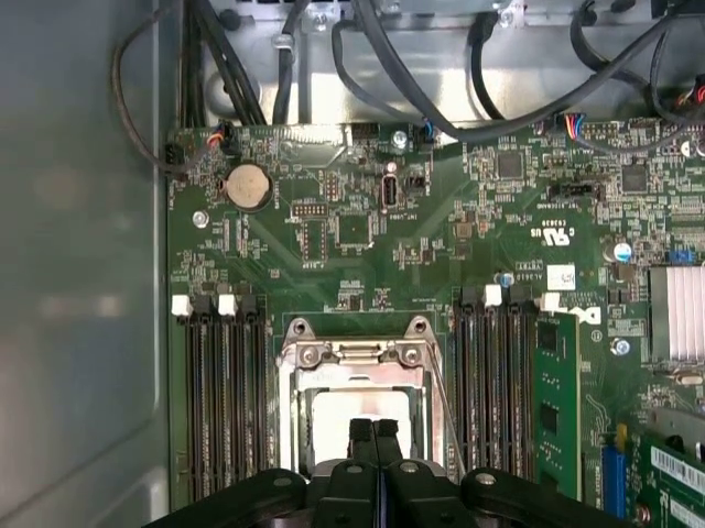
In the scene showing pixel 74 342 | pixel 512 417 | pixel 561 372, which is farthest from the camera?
pixel 512 417

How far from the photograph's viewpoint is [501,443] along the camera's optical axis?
0.199 m

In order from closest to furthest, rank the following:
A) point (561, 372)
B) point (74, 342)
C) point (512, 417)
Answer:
point (74, 342), point (561, 372), point (512, 417)

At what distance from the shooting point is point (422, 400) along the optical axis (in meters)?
0.198

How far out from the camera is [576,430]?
0.167 meters

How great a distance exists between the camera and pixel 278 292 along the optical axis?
0.205 meters

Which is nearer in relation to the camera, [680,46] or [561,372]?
[561,372]

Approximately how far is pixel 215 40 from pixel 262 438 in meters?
0.194

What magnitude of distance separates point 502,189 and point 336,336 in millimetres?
103

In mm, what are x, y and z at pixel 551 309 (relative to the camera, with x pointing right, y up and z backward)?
(84, -17, -182)

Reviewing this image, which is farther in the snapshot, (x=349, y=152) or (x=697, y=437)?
(x=349, y=152)

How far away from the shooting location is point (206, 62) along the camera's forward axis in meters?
0.223

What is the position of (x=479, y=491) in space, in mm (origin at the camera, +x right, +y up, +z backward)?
(31, -53, -103)

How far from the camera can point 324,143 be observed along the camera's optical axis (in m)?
0.206

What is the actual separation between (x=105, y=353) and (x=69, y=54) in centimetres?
10.3

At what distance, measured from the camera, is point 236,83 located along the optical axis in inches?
8.54

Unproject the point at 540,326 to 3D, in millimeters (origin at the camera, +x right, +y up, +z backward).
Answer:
(82, -25, -188)

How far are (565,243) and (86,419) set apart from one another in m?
0.208

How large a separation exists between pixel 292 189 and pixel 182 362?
0.096 metres

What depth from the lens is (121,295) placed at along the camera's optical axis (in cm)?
17.2

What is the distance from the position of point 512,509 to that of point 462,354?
0.105m

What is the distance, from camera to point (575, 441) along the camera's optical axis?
0.168 m
